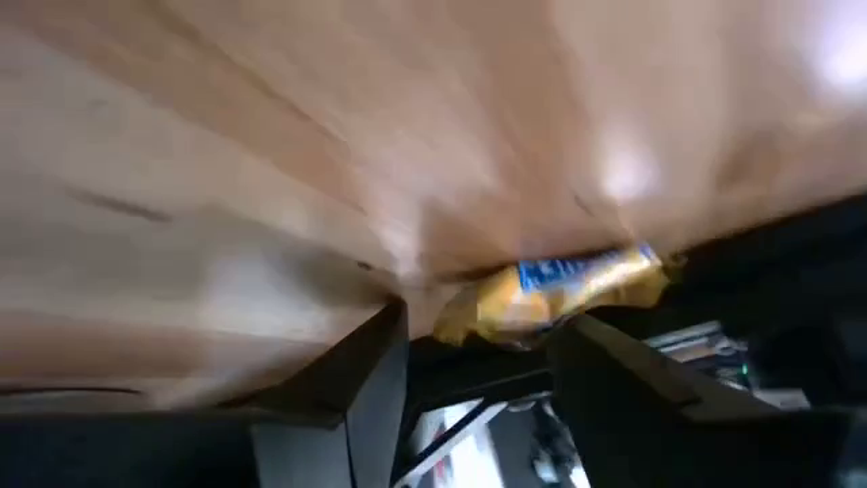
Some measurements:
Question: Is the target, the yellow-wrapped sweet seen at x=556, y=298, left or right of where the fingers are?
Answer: right

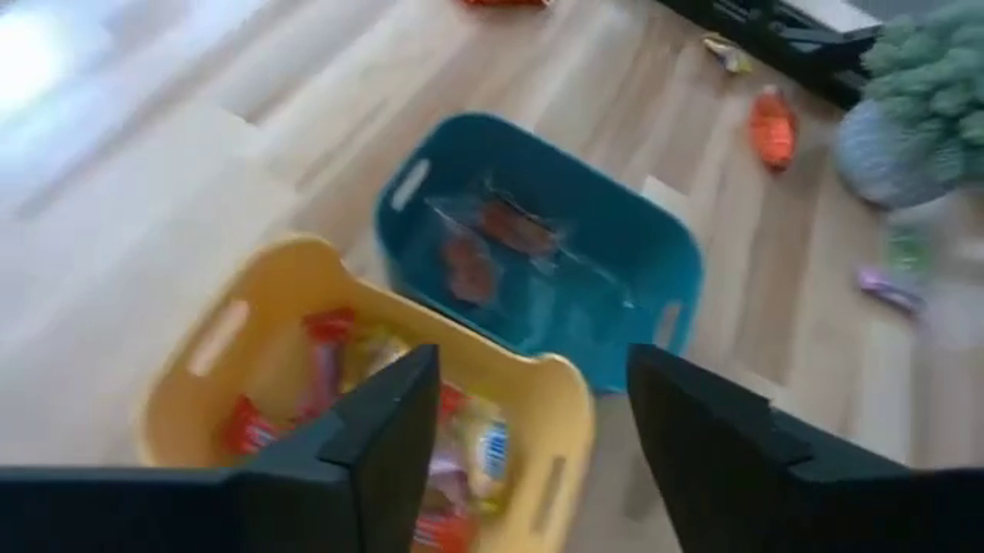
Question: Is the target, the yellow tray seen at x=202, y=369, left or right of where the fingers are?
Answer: left

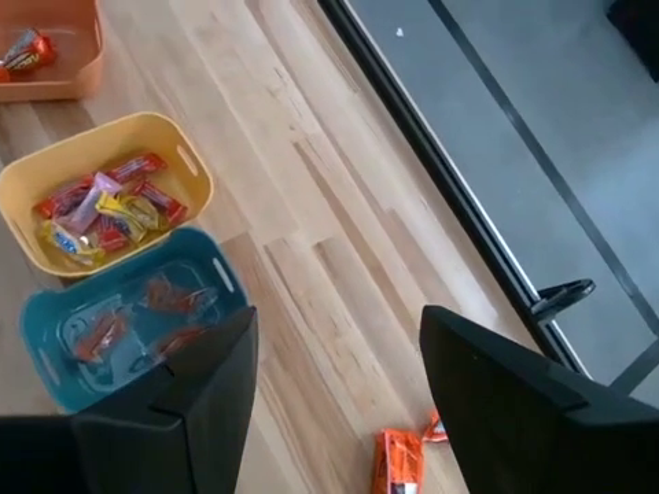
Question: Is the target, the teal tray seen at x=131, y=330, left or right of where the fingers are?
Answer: left

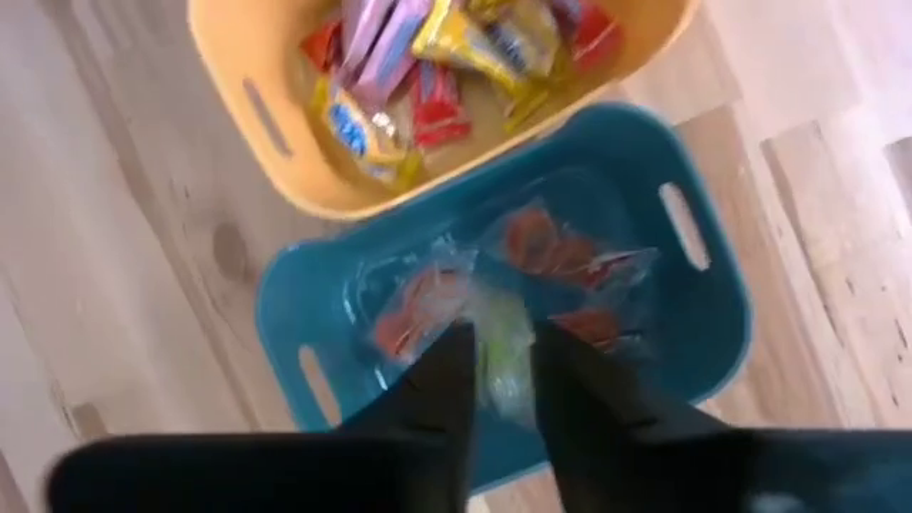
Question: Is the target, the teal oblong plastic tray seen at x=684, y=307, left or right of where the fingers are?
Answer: right

